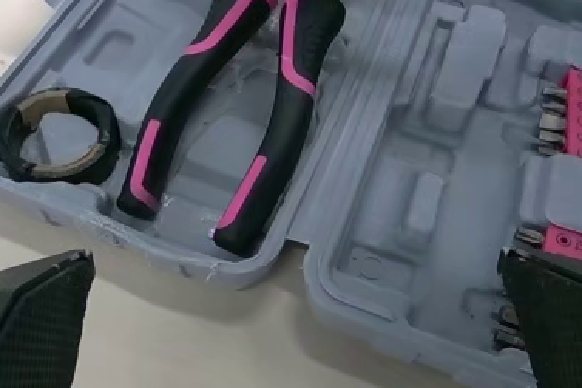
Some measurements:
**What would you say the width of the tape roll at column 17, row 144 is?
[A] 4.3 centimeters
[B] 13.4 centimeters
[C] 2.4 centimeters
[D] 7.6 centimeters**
[A] 4.3 centimeters

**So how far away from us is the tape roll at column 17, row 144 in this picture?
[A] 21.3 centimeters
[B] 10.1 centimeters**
[A] 21.3 centimeters

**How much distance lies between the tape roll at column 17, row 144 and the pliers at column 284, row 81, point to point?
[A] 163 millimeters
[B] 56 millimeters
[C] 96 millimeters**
[C] 96 millimeters

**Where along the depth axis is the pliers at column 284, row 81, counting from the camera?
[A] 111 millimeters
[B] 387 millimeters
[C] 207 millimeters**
[C] 207 millimeters

